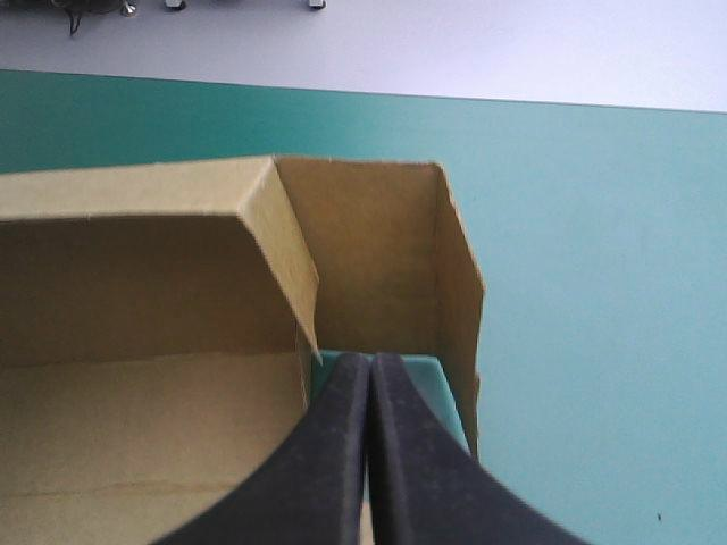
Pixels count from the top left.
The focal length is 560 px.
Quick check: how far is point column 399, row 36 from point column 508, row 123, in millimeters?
284

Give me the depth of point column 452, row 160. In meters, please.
0.572

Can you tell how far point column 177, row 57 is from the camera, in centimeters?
80.4

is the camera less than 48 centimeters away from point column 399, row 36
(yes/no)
no

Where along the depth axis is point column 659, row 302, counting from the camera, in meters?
0.470

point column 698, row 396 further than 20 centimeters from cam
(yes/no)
yes

